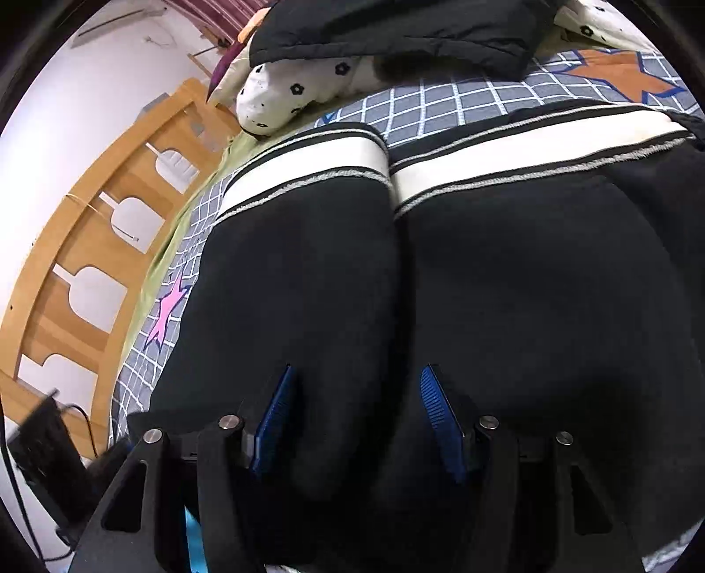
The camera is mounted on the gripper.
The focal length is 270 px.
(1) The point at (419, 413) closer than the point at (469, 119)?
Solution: yes
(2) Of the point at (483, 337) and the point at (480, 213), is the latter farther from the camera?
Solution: yes
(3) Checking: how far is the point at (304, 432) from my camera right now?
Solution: 3.9 inches
